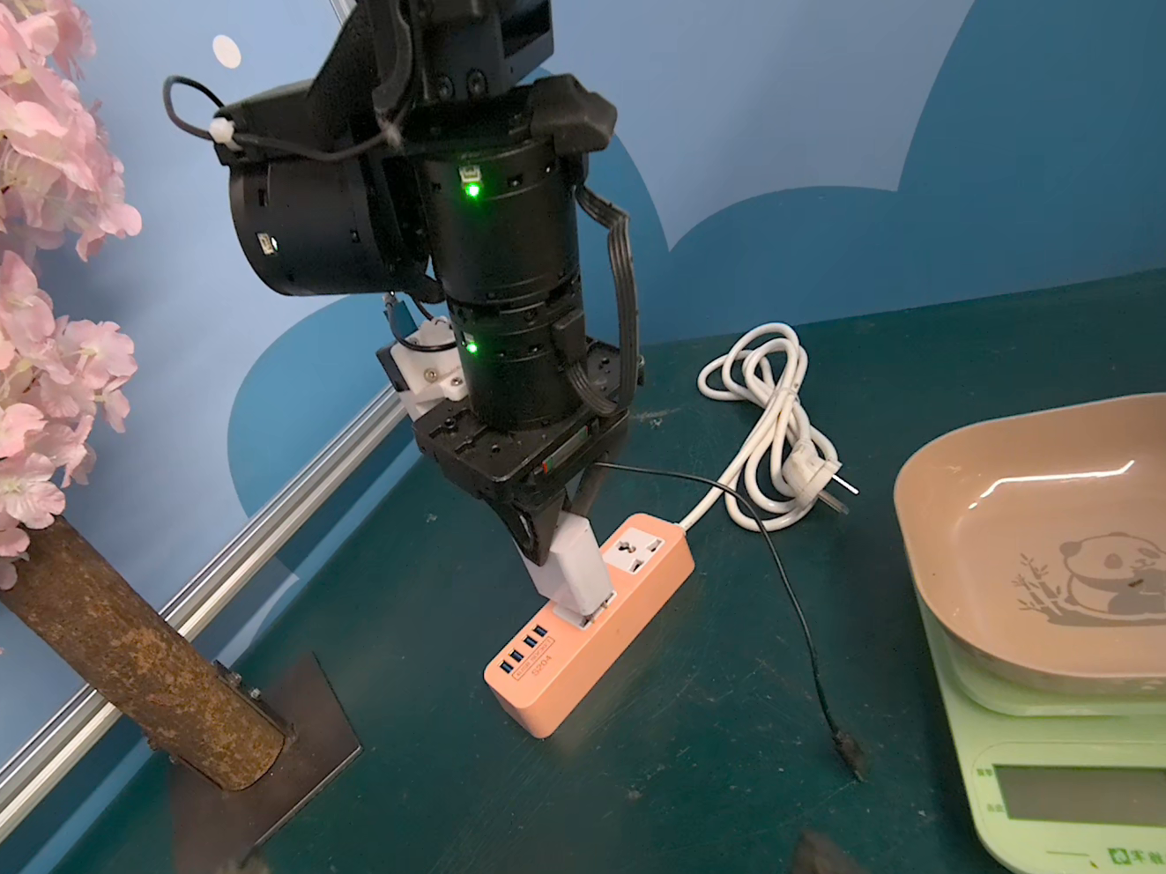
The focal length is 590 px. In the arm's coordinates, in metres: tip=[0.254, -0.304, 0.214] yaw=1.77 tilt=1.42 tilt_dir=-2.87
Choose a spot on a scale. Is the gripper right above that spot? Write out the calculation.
Scale: at (1155, 856)
Where the gripper would land: below the picture
Gap right in the picture: about 0.154 m
Gap up in the picture: about 0.051 m
Picture right, in the arm's axes = (cos(yaw), sin(yaw)) = (cos(1.77), sin(1.77)) = (-0.198, 0.980)
Picture up, in the arm's axes = (-sin(yaw), cos(yaw)) = (-0.980, -0.198)
Move = gap right * picture right + gap up * picture up = 0.154 * (-0.198, 0.980) + 0.051 * (-0.980, -0.198) = (-0.080, 0.141) m
Target = tip + move = (0.254, -0.304) + (-0.080, 0.141) = (0.174, -0.163) m
Length of the move = sqrt((-0.080)^2 + 0.141^2) = 0.162 m
Lined up (within 0.02 m)? 0.162 >= 0.02, so no
